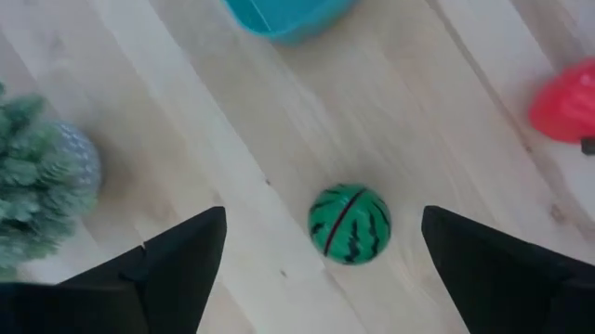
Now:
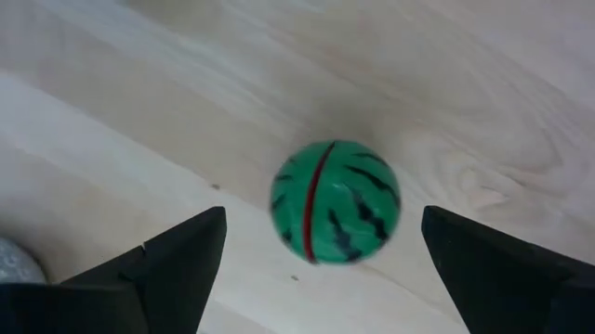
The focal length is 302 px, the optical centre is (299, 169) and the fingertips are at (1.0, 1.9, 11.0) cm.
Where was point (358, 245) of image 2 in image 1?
[360, 248]
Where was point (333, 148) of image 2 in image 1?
[366, 190]
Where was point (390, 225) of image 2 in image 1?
[380, 246]
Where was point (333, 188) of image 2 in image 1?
[357, 213]
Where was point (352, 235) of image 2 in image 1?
[360, 240]
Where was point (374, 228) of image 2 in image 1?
[373, 242]
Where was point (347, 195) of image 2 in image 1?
[365, 218]
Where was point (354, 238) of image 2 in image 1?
[360, 243]
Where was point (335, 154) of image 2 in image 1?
[366, 193]
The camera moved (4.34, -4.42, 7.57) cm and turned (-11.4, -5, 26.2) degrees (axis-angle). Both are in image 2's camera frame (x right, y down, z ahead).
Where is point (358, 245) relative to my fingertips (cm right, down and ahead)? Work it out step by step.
In image 1: (360, 248)
Lens distortion: small
Without the rotation = (360, 248) rotated by (11.4, 5, -26.2) degrees = (401, 149)
Parallax in y = 149 - 245 = -96 px
Pixels from centre = 149 - 169 = -20 px
Depth = (focal length × move down - pixels from centre × move ahead) / parallax = (302 × (-4.42) - (-20) × 7.57) / (-96) = (-1334.84 - (-151.4)) / (-96) = -1183.44 / (-96) = 12.3 cm
Right of the camera = (x - centre x) × depth / focal length = (358 - 299) × 12.3 / 302 = 2.4 cm
Down from the camera = (y - centre y) × depth / focal length = (245 - 169) × 12.3 / 302 = 3.1 cm
Offset = (right, down, depth) - fingertips = (2.4, 3.1, 12.3) - (1.0, 1.9, 11.0) = (1.4, 1.2, 1.3) cm
Between the fingers? maybe
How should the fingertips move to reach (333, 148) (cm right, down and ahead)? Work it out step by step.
In image 1: (366, 190)
Lens distortion: small
Without the rotation = (366, 190) rotated by (11.4, 5, -26.2) degrees = (383, 92)
Parallax in y = 92 - 148 = -56 px
Pixels from centre = 92 - 169 = -77 px
Depth = (focal length × move down - pixels from centre × move ahead) / parallax = (302 × (-4.42) - (-77) × 7.57) / (-56) = (-1334.84 - (-582.89)) / (-56) = -751.95 / (-56) = 13.4 cm
Right of the camera = (x - centre x) × depth / focal length = (333 - 299) × 13.4 / 302 = 1.5 cm
Down from the camera = (y - centre y) × depth / focal length = (148 - 169) × 13.4 / 302 = -0.9 cm
Offset = (right, down, depth) - fingertips = (1.5, -0.9, 13.4) - (1.0, 1.9, 11.0) = (0.5, -2.8, 2.4) cm
Between the fingers? no
